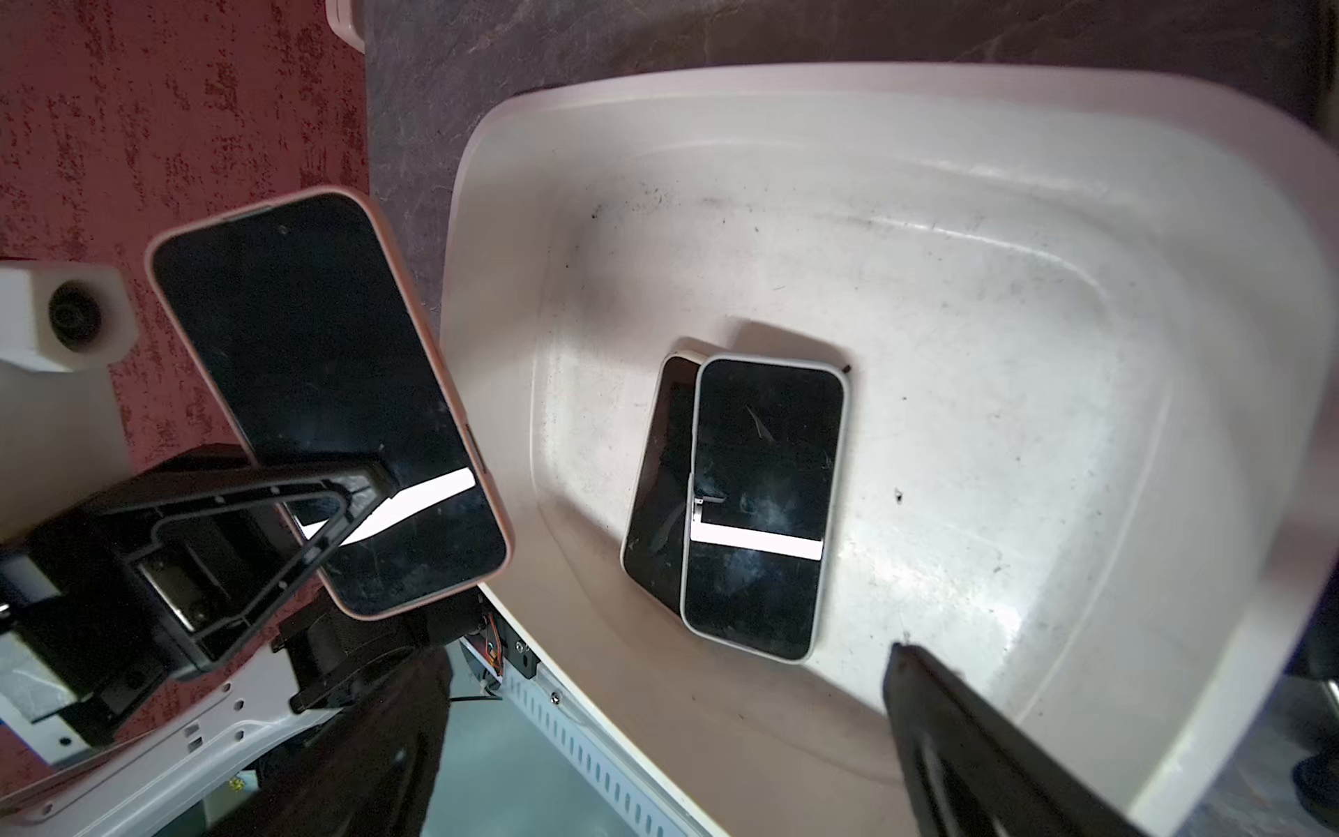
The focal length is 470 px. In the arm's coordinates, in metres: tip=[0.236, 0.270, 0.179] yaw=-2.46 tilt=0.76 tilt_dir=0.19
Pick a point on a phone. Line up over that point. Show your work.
Phone: pixel (769, 408)
Spot straight below the gripper: (890, 489)
Error right in the picture ≈ -0.054 m
Error up in the picture ≈ 0.033 m
Picture right, in the arm's axes = (cos(yaw), sin(yaw)) = (cos(-2.46), sin(-2.46)) = (-0.777, -0.630)
Picture up, in the arm's axes = (-sin(yaw), cos(yaw)) = (0.630, -0.777)
Move = error right · picture right + error up · picture up = -0.054 · (-0.777, -0.630) + 0.033 · (0.630, -0.777) = (0.063, 0.008) m
Goal = tip + move = (0.236, 0.270) + (0.063, 0.008) = (0.299, 0.278) m
Length of the move = √(0.063² + 0.008²) = 0.064 m
Lined up before the move (within 0.02 m)? 0.064 ≥ 0.02, so no
